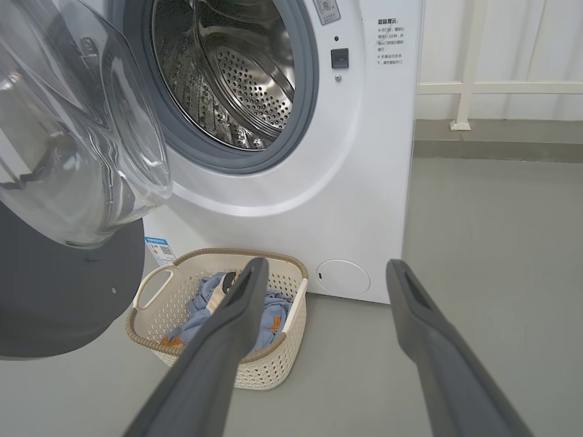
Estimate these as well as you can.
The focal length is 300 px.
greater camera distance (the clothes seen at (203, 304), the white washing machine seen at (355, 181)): clothes
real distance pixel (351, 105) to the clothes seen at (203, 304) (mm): 456
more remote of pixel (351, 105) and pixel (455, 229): pixel (455, 229)
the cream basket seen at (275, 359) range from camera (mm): 428
